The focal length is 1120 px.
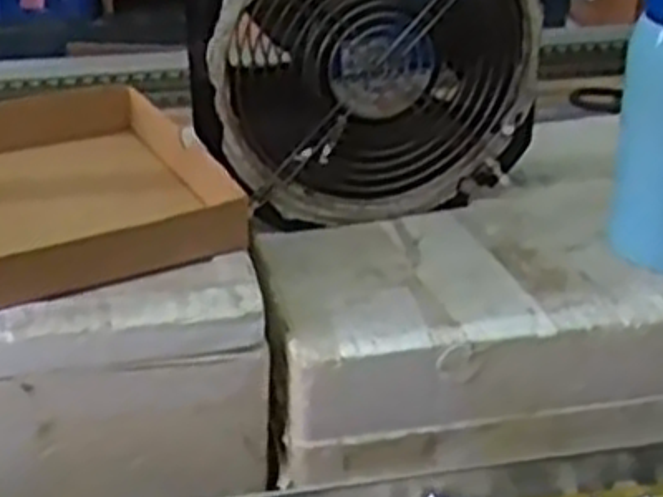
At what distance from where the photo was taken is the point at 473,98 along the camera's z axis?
28.70 inches

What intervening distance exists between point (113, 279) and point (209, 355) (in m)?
0.07

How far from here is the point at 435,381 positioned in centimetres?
63.6

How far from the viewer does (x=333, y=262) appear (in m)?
0.70

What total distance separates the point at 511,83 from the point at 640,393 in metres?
0.21

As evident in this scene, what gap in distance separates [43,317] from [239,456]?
14.0 cm

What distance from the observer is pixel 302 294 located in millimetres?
671

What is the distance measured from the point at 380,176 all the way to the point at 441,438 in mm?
178

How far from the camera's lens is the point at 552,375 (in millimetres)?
657

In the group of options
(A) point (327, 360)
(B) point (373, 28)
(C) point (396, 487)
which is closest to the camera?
(C) point (396, 487)

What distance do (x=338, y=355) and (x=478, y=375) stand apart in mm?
87

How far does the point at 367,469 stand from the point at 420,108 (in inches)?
9.16

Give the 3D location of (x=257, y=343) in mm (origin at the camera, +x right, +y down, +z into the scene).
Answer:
(-41, 53, 629)

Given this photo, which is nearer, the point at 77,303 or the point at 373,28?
the point at 77,303

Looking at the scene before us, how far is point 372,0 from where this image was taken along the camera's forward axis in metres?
0.68

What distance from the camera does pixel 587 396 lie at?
66.3 centimetres

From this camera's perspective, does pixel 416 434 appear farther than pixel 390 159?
No

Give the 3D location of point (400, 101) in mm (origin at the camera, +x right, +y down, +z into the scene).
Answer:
(44, -95, 717)

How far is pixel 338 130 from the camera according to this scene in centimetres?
71.4

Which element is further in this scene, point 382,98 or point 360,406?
point 382,98

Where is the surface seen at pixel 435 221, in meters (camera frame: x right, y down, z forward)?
(0.069, -0.018, 0.746)

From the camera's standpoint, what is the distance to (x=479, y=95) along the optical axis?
0.73m

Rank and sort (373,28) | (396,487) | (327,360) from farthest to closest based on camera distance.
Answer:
(373,28) → (327,360) → (396,487)
